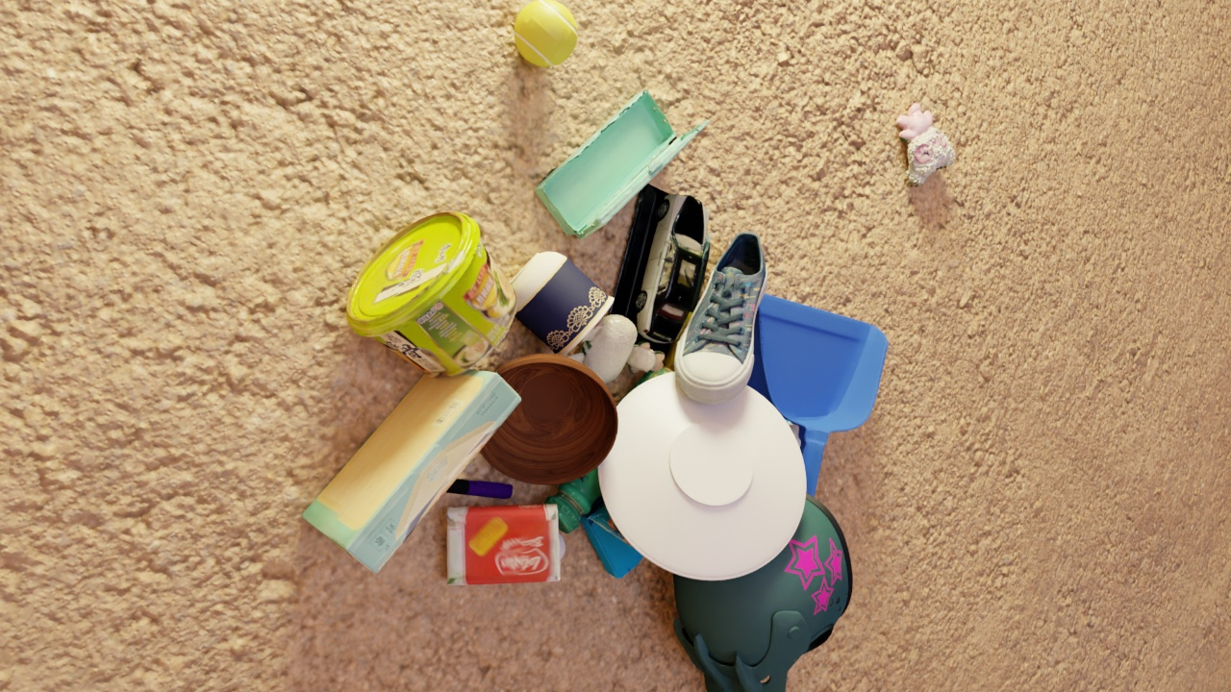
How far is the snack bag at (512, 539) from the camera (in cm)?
89.0
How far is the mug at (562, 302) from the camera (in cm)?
91.9
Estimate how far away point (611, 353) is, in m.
0.936
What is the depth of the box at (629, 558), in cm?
99.5
